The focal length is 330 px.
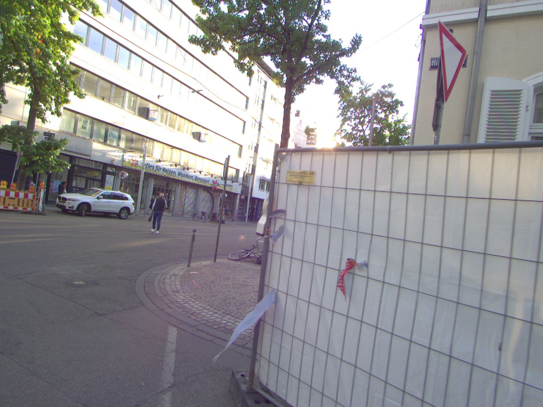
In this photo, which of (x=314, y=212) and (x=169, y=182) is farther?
(x=169, y=182)

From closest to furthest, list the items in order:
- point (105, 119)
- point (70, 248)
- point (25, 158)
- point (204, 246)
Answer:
point (70, 248) → point (204, 246) → point (25, 158) → point (105, 119)

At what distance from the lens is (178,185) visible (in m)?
34.5

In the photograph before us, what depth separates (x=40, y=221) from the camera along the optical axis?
42.6 ft

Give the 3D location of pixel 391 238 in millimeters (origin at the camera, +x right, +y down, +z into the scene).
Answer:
(718, 204, 2021)

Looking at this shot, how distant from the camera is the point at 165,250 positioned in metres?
10.6

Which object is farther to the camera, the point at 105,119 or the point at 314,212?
the point at 105,119

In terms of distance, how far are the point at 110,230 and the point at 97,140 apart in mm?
14735

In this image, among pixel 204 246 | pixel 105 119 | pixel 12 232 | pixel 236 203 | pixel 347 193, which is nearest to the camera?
pixel 347 193

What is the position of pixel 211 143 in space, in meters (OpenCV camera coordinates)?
(-7.44, -7.16, 41.69)

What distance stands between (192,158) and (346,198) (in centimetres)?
3901

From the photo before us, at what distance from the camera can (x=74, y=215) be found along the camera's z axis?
64.7 ft

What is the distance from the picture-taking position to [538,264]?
1.54 m

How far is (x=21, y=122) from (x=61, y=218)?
8885 mm

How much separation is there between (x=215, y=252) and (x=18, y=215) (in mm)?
10306

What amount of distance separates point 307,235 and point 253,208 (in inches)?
1930

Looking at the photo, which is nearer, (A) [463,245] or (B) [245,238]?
(A) [463,245]

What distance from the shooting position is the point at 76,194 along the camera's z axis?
20.0 meters

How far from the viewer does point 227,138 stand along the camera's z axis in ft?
133

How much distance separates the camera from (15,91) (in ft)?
65.9

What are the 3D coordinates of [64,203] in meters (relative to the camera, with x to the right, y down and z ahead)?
(-12.22, -0.02, 19.45)

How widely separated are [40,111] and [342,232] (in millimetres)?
21092

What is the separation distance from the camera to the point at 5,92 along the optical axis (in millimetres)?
19733
